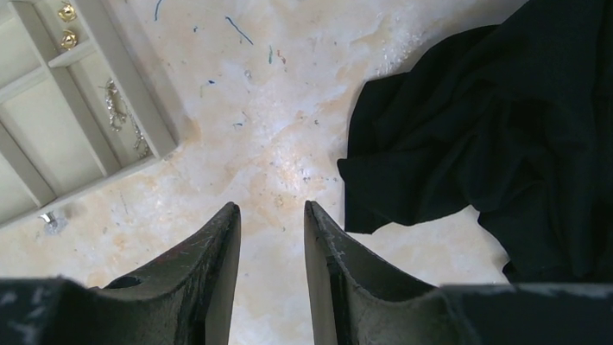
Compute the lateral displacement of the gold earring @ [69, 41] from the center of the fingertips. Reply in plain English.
Laterally, the gold earring @ [69, 41] lies away from the gripper tips by 14.0 cm left.
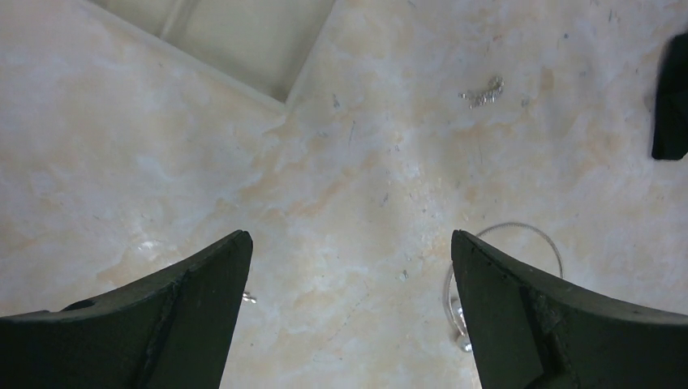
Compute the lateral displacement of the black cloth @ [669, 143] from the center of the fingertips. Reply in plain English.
Laterally, the black cloth @ [669, 143] lies away from the gripper tips by 27.9 cm right.
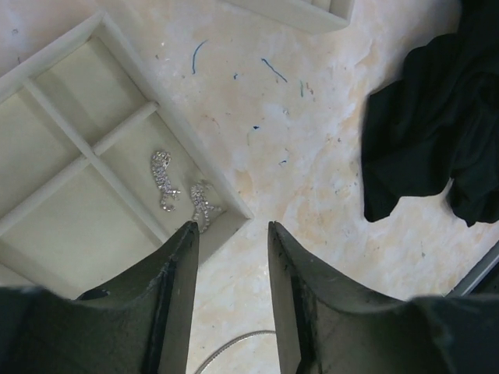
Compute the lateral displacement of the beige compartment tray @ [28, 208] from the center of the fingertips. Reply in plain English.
Laterally, the beige compartment tray @ [28, 208] lies away from the gripper tips by 9.8 cm left.
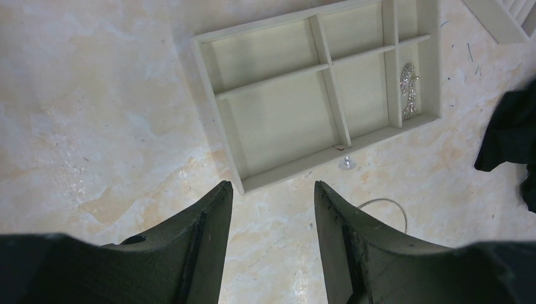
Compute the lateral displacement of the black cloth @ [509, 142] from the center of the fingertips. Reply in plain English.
Laterally, the black cloth @ [509, 142] lies away from the gripper tips by 29.8 cm right.
